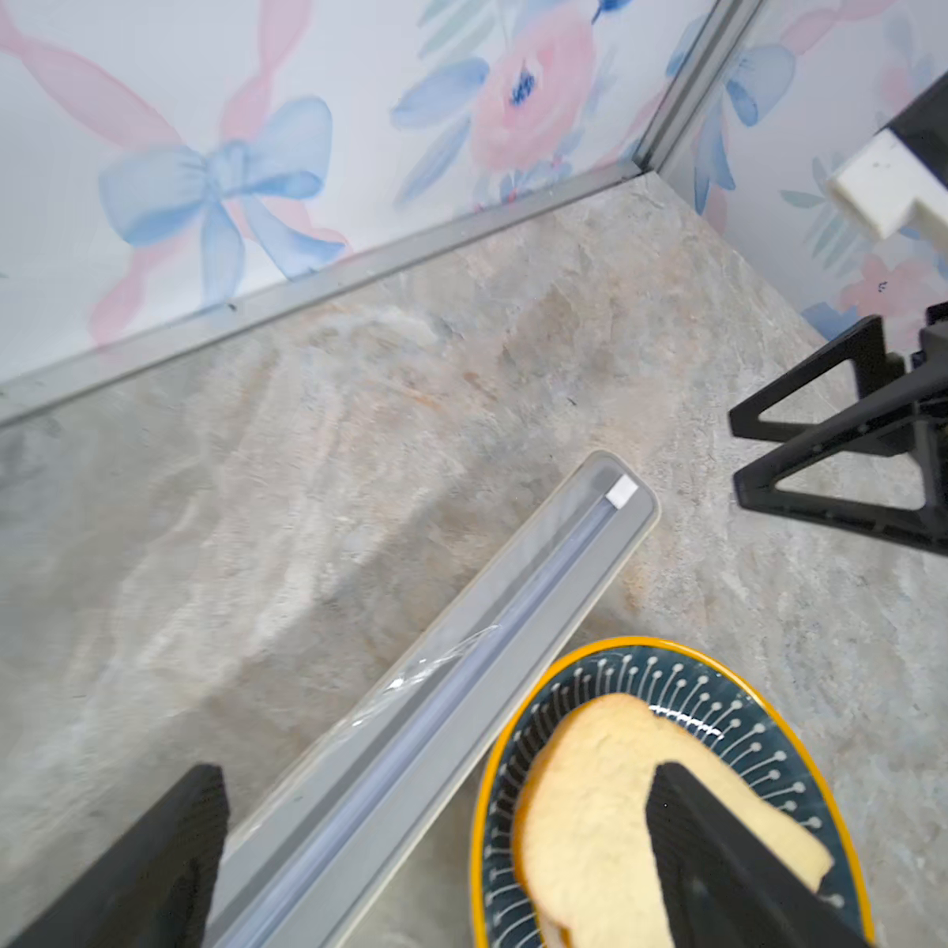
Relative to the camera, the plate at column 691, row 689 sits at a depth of 0.301 meters.
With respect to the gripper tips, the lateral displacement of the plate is 0.142 meters to the right.
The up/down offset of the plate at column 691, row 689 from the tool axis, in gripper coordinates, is 0.146 meters down.
